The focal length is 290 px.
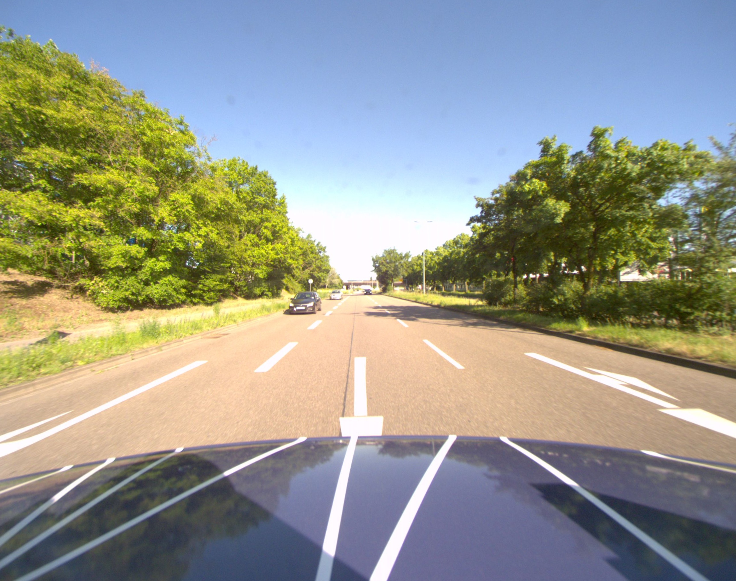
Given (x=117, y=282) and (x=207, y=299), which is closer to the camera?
(x=117, y=282)

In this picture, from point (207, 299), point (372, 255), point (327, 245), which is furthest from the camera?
point (372, 255)

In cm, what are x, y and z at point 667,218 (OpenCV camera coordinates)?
(726, -175, 745)

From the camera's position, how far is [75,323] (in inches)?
406

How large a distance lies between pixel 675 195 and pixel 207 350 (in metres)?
13.4

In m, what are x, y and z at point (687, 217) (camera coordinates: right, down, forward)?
(7.77, -1.78, 7.50)

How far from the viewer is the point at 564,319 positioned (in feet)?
35.3

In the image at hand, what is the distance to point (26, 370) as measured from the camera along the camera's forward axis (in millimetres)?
4773

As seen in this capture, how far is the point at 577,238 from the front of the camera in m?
9.67

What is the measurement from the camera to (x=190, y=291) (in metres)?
18.4

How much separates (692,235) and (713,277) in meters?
1.20

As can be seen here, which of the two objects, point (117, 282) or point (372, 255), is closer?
point (117, 282)

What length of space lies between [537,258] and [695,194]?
6.85m

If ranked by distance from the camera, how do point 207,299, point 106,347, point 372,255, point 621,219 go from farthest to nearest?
1. point 372,255
2. point 207,299
3. point 621,219
4. point 106,347

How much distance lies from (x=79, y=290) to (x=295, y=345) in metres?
11.8

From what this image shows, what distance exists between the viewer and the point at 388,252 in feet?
211

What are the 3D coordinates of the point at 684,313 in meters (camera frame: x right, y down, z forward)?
(7.47, 0.54, 7.26)

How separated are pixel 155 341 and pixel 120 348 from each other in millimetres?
1140

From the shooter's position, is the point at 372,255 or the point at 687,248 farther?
the point at 372,255

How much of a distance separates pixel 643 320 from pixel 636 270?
35518mm

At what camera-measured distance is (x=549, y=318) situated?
10.9m

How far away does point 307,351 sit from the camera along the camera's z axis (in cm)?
783

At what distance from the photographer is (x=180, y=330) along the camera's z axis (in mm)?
9891
